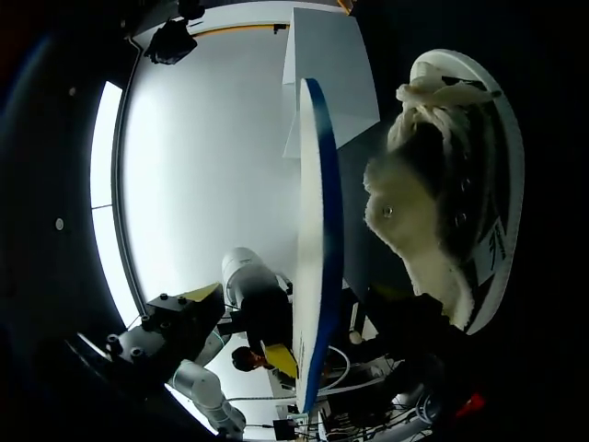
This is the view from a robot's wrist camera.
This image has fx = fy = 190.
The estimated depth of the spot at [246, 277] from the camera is 1.0 ft.
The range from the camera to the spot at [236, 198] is 4.8 ft.
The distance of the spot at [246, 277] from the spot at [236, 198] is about 4.1 ft.
